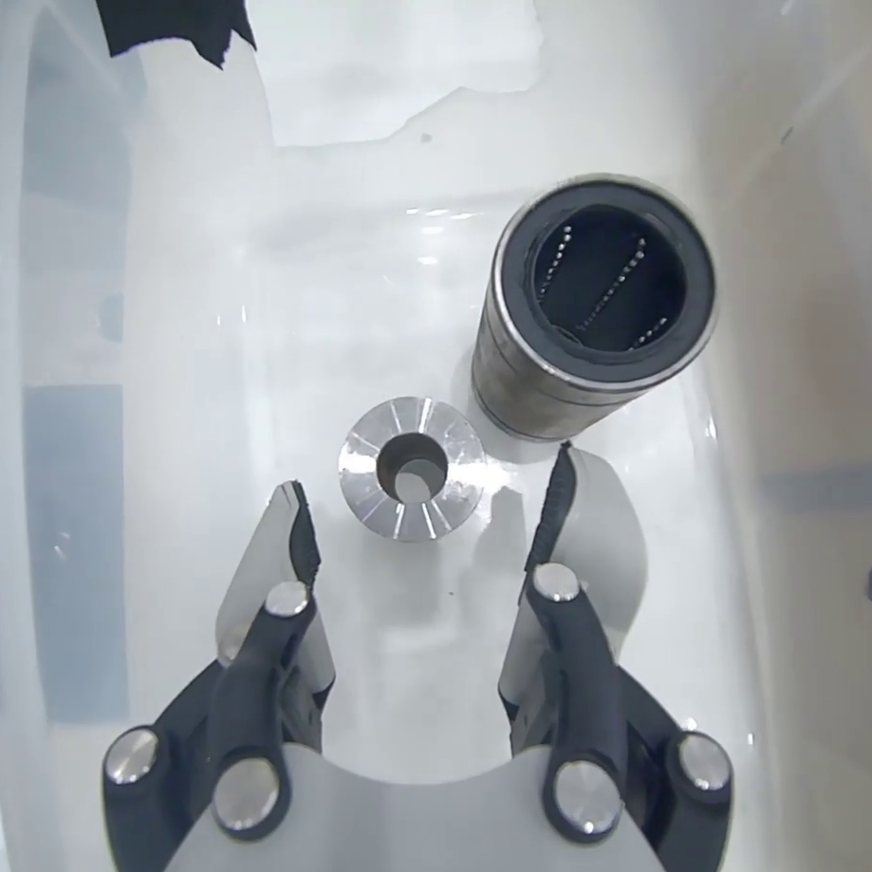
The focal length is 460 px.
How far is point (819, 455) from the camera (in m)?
0.123
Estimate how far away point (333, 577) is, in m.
0.164
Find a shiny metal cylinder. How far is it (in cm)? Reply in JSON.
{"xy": [598, 304], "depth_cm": 13.1}
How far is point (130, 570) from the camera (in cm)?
16.3
